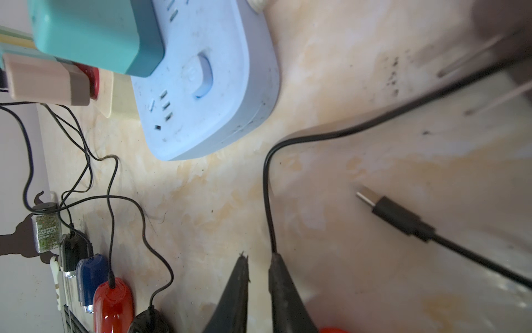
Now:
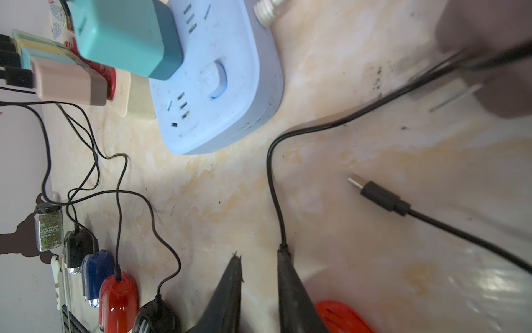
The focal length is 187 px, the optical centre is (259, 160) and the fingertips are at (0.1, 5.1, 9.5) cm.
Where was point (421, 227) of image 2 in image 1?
[448, 256]
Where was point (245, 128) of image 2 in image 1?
[236, 131]
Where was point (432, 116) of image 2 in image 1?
[464, 120]
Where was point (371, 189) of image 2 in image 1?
[386, 207]
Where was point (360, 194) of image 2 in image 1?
[372, 212]
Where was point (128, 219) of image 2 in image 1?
[121, 223]
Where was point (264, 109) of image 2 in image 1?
[257, 110]
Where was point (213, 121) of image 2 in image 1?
[198, 124]
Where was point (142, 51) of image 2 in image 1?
[111, 44]
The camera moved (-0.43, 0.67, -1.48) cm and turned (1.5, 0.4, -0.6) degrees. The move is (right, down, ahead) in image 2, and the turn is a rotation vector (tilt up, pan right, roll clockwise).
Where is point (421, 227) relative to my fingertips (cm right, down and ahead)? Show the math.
In image 1: (448, 256)
Lens distortion: small
With the camera's turn undone = (448, 256) rotated by (-1.5, -0.4, 0.6) degrees = (447, 264)
Disparity in y = 264 - 227 = 37 px
Pixels from centre = 264 - 160 = 104 px
Depth = (focal length * move down - pixels from centre * move ahead) / disparity = (187 * 0.67 - 104 * (-1.48)) / 37 = (125.29 - (-153.92)) / 37 = 279.21 / 37 = 7.5 cm
Right of the camera = (x - centre x) * depth / focal length = (421 - 259) * 7.5 / 187 = 6.5 cm
Down from the camera = (y - centre y) * depth / focal length = (227 - 160) * 7.5 / 187 = 2.7 cm
Offset = (right, down, depth) - fingertips = (6.5, 2.7, 7.5) - (0.1, 5.1, 9.5) = (6.4, -2.4, -2.0) cm
Would the fingertips close on that exact spot? no
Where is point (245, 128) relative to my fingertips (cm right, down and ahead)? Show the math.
In image 1: (236, 131)
Lens distortion: small
With the camera's turn undone = (236, 131) rotated by (-1.5, -0.4, 0.6) degrees = (235, 136)
Disparity in x = 235 - 245 = -10 px
Pixels from centre = 235 - 259 = -24 px
Depth = (focal length * move right - pixels from centre * move ahead) / disparity = (187 * (-0.43) - (-24) * (-1.48)) / (-10) = (-80.41 - 35.52) / (-10) = -115.93 / (-10) = 11.6 cm
Right of the camera = (x - centre x) * depth / focal length = (245 - 259) * 11.6 / 187 = -0.9 cm
Down from the camera = (y - centre y) * depth / focal length = (128 - 160) * 11.6 / 187 = -2.0 cm
Offset = (right, down, depth) - fingertips = (-0.9, -2.0, 11.6) - (0.1, 5.1, 9.5) = (-1.0, -7.1, 2.1) cm
Would the fingertips close on that exact spot? no
